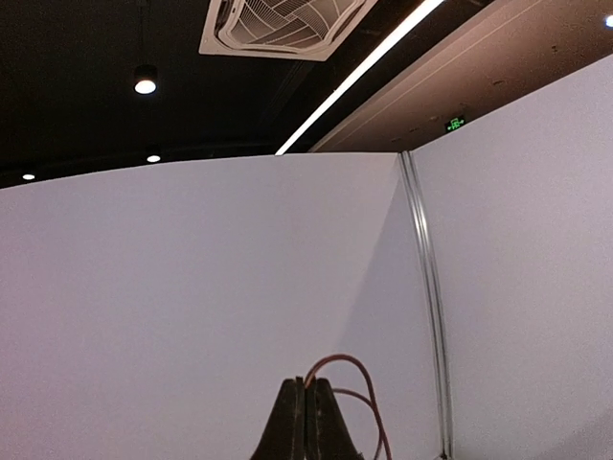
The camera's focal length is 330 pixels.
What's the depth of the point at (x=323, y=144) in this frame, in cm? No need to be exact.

Approximately 387 cm

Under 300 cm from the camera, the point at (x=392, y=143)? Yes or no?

No

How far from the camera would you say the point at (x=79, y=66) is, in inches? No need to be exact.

Approximately 88 in

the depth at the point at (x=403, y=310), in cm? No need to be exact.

Approximately 81 cm

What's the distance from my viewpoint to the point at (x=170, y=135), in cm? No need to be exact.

Approximately 381 cm

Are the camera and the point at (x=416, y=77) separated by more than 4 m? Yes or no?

No

